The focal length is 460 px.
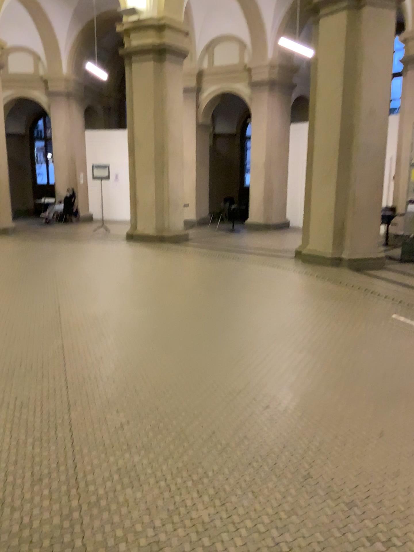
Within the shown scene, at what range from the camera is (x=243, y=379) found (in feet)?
10.6

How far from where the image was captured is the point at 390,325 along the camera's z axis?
4.43 m

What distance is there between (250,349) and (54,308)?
2240 mm

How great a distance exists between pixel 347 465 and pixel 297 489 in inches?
13.0

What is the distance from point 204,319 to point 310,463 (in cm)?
241

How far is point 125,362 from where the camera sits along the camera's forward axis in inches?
138

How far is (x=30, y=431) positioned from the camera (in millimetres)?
2549

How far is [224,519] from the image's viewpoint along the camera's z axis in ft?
6.20

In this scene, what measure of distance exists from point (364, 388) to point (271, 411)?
2.46ft

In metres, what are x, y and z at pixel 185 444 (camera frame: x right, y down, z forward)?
(-0.11, 0.92, 2.42)

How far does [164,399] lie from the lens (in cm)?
293

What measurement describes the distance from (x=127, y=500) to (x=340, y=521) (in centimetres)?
90

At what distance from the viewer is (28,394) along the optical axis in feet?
9.80

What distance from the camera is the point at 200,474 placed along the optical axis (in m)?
2.17

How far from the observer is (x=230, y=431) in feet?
8.38

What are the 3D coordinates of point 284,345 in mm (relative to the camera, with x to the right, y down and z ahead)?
(668, 639, 3906)

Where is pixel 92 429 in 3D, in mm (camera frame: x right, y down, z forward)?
(-634, 890, 2566)
